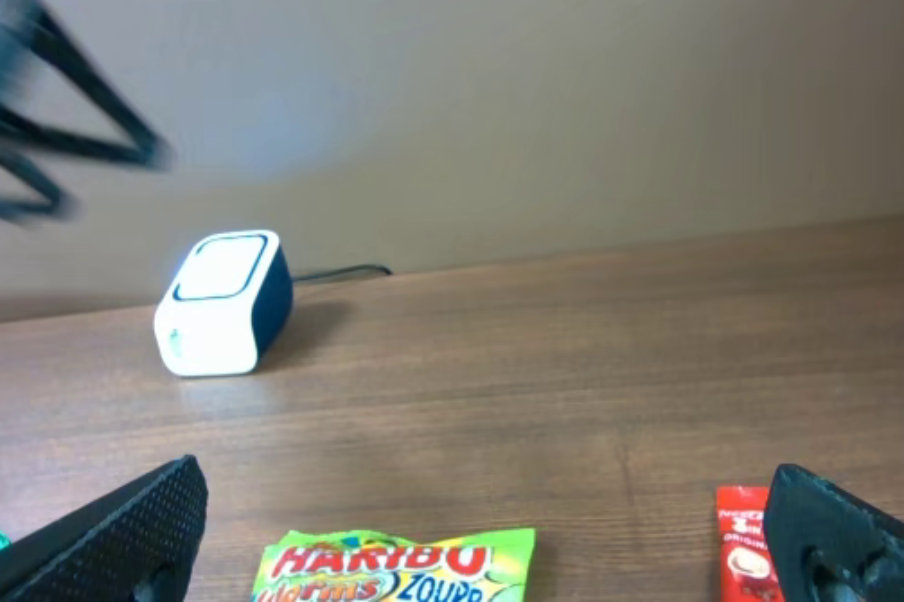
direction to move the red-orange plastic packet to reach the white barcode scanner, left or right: left
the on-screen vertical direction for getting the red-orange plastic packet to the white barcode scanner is up
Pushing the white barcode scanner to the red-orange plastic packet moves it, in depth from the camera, closer
